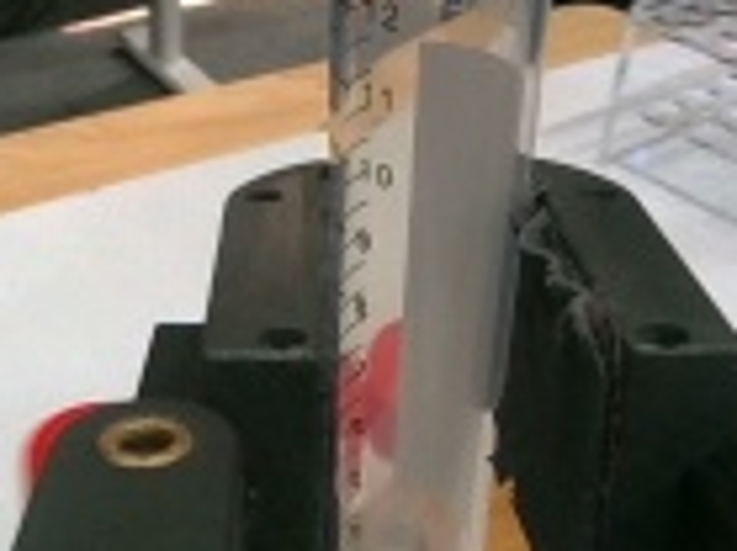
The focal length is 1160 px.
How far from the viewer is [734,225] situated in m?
0.475

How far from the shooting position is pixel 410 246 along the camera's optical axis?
0.268ft

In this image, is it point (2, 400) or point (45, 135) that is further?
point (45, 135)

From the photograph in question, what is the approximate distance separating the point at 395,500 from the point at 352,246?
0.085ft

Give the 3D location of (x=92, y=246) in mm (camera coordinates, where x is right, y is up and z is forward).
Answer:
(-103, 11, 425)

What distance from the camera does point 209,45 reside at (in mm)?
2117

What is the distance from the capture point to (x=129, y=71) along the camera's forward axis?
1.990 m

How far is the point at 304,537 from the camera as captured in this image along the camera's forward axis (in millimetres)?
78

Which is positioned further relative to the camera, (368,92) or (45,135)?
(45,135)

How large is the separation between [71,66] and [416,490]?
1997 mm

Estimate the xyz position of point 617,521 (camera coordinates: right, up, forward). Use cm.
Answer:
(1.5, -1.5, 7.1)

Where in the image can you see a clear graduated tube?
(453, 66)

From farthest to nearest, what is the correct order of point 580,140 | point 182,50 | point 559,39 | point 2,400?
point 182,50 → point 559,39 → point 580,140 → point 2,400

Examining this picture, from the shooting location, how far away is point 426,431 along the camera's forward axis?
3.63 inches

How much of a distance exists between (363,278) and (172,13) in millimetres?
1900

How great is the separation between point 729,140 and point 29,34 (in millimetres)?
1787

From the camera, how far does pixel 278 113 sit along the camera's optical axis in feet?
1.880

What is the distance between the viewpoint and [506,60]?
0.248 ft
